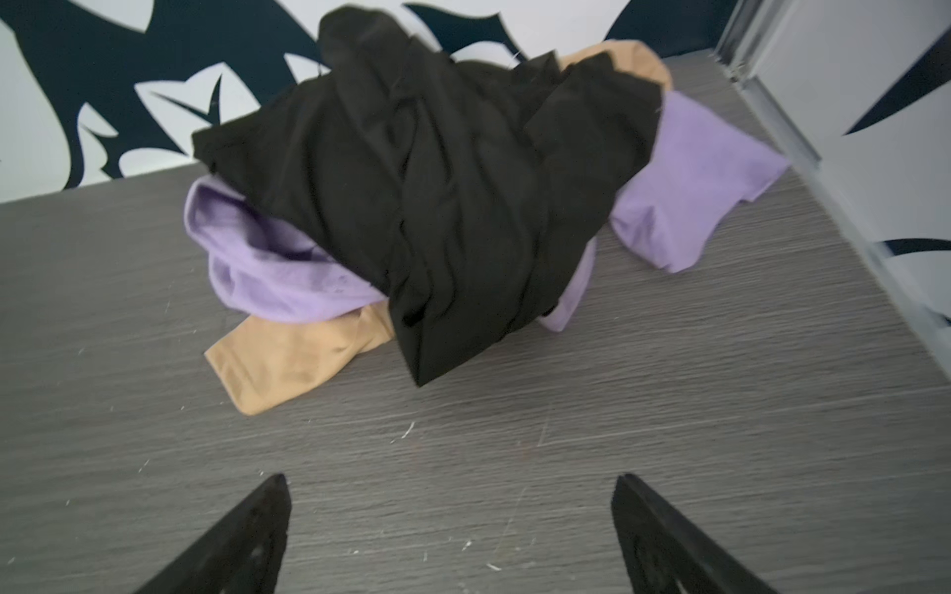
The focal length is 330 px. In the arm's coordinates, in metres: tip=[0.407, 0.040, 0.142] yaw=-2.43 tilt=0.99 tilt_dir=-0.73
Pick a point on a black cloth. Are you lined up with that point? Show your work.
Black cloth: at (447, 172)
Where the gripper would land, going straight down: (491, 493)
Offset right in the image ≈ -0.010 m
Offset up in the image ≈ 0.170 m
Image right, in the arm's axes = (cos(yaw), sin(yaw)) = (cos(-2.43), sin(-2.43)) = (-0.757, -0.653)
Image up, in the arm's axes = (-sin(yaw), cos(yaw)) = (0.653, -0.757)
Move = offset right × image right + offset up × image up = -0.010 × (-0.757, -0.653) + 0.170 × (0.653, -0.757) = (0.119, -0.122) m
New position = tip + move = (0.407, 0.040) + (0.119, -0.122) = (0.526, -0.082) m
Length of the move = √(0.119² + (-0.122)²) = 0.170 m
Lined up (within 0.02 m)? 0.170 ≥ 0.02, so no
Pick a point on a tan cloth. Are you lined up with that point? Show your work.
Tan cloth: at (272, 360)
Where the gripper would land, going straight down: (491, 493)
Offset right in the image ≈ -0.160 m
Offset up in the image ≈ 0.085 m
Image right, in the arm's axes = (cos(yaw), sin(yaw)) = (cos(-2.43), sin(-2.43)) = (-0.757, -0.653)
Image up, in the arm's axes = (-sin(yaw), cos(yaw)) = (0.653, -0.757)
Move = offset right × image right + offset up × image up = -0.160 × (-0.757, -0.653) + 0.085 × (0.653, -0.757) = (0.177, 0.040) m
New position = tip + move = (0.407, 0.040) + (0.177, 0.040) = (0.584, 0.080) m
Length of the move = √(0.177² + 0.040²) = 0.181 m
Lined up (within 0.02 m)? 0.181 ≥ 0.02, so no
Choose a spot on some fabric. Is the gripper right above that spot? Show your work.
Fabric: at (711, 168)
Where the gripper would land, going straight down: (491, 493)
Offset right in the image ≈ 0.190 m
Offset up in the image ≈ 0.211 m
Image right, in the arm's axes = (cos(yaw), sin(yaw)) = (cos(-2.43), sin(-2.43)) = (-0.757, -0.653)
Image up, in the arm's axes = (-sin(yaw), cos(yaw)) = (0.653, -0.757)
Move = offset right × image right + offset up × image up = 0.190 × (-0.757, -0.653) + 0.211 × (0.653, -0.757) = (-0.006, -0.284) m
New position = tip + move = (0.407, 0.040) + (-0.006, -0.284) = (0.401, -0.244) m
Length of the move = √((-0.006)² + (-0.284)²) = 0.284 m
Lined up (within 0.02 m)? 0.284 ≥ 0.02, so no
